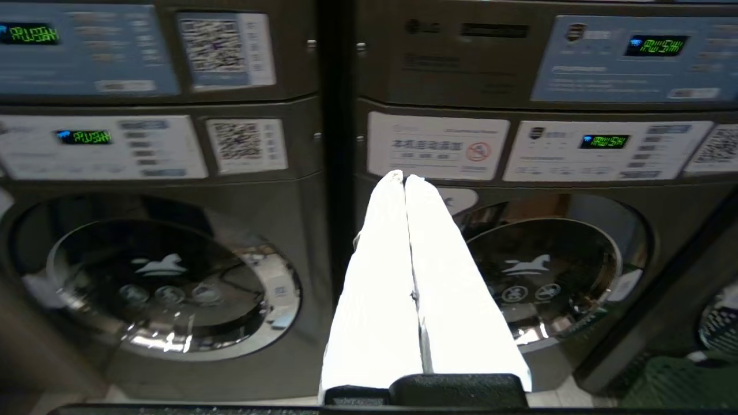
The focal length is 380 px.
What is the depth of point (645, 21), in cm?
43.4
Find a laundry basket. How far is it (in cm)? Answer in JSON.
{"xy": [674, 383], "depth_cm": 106.6}
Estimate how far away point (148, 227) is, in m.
0.676
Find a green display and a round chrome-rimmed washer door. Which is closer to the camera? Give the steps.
Green display: at (603, 140), depth ≈ 55.0 cm
Round chrome-rimmed washer door: at (542, 277), depth ≈ 80.4 cm
Depths: 55.0 < 80.4
Answer: green display
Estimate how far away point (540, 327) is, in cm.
93.5
